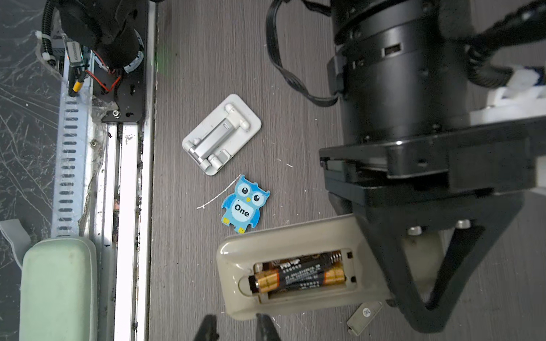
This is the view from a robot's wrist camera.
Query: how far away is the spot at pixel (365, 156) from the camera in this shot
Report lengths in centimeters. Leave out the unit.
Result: 11.8
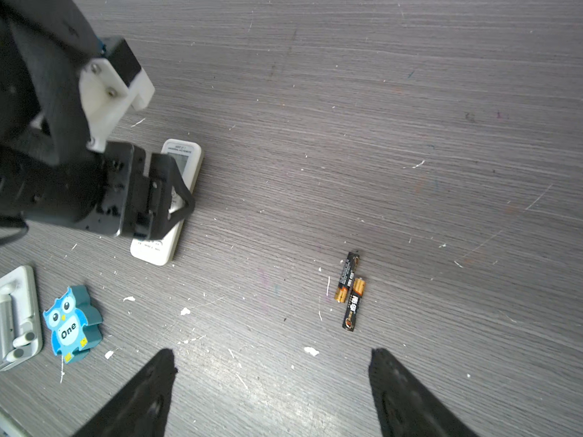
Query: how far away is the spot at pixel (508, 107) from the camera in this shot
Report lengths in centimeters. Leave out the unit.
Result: 23.6
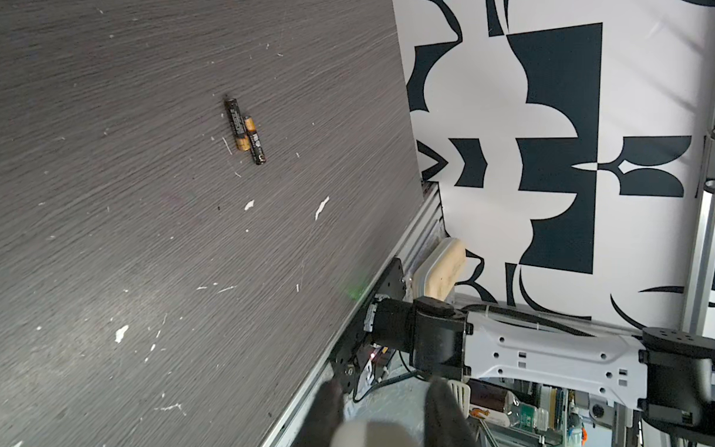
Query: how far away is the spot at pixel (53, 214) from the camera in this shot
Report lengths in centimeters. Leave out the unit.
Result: 25.1
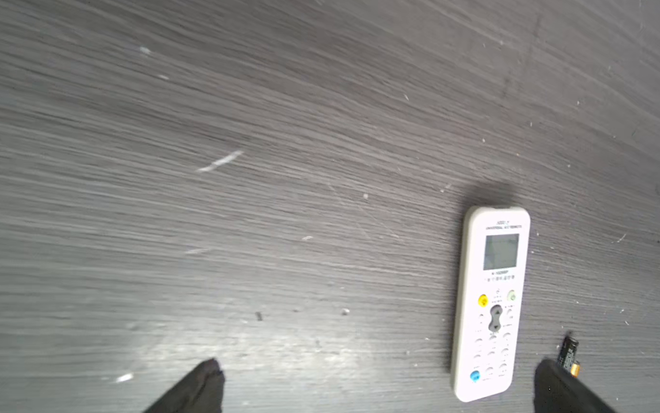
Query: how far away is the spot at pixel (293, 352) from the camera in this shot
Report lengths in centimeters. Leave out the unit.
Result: 20.9
